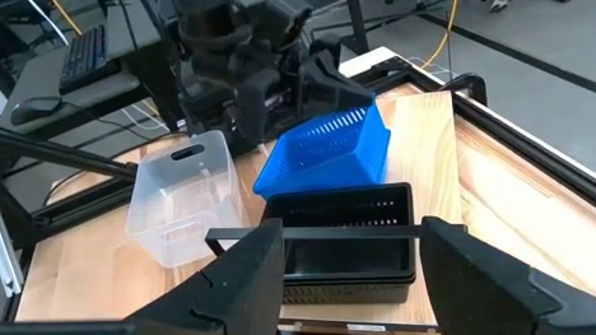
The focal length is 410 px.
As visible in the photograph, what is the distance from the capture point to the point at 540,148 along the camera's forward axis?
53.6cm

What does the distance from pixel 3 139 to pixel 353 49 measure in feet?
8.835

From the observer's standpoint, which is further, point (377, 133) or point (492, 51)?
point (492, 51)

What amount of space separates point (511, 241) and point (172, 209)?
498mm

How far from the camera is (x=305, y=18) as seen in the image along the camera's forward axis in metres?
0.409

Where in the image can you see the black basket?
(341,246)

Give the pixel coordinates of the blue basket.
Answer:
[329,153]

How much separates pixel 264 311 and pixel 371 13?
3.741m

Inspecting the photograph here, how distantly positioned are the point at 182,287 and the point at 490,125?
0.624 metres

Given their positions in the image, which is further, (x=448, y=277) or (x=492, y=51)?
(x=492, y=51)

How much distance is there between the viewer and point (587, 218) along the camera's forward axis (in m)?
0.451

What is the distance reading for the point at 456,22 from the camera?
3.019 metres

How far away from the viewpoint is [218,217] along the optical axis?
1.773ft

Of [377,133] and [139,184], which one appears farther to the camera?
[139,184]

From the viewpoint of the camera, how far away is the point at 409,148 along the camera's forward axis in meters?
0.570

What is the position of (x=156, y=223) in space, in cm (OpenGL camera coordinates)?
(-22.2, -8.8, -66.1)

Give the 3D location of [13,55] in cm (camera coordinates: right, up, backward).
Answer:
(-233.6, 92.2, -348.0)

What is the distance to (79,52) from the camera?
4.077ft

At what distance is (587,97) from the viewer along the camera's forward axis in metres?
1.952
